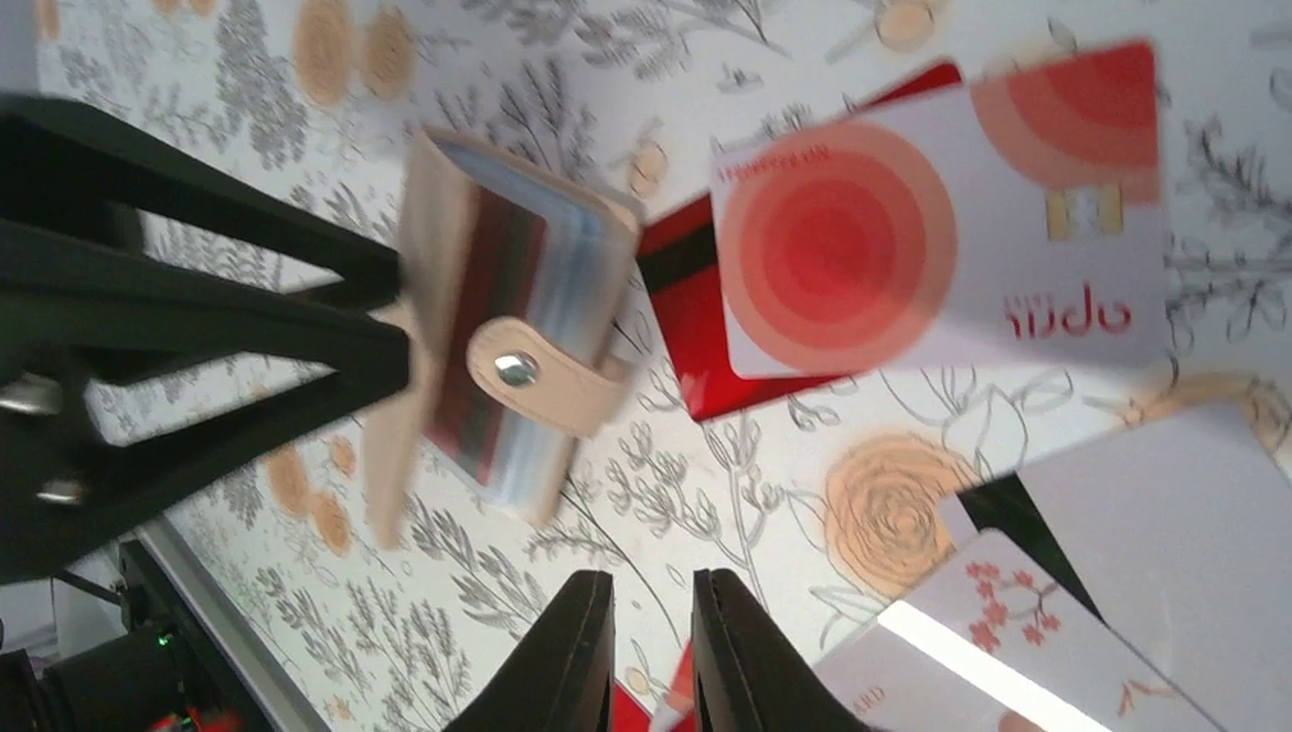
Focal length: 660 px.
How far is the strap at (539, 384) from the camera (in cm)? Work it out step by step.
Physical span ≈ 1.9 cm
Endpoints: (527, 417), (555, 346)
Span in the image = sqrt((555 - 527)^2 + (417 - 346)^2) = 76 px
Depth = focal length * physical span / span in the image = 660 * 1.9 / 76 = 16.5 cm
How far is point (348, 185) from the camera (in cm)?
24.9
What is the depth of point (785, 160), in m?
0.147
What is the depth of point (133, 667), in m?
0.387
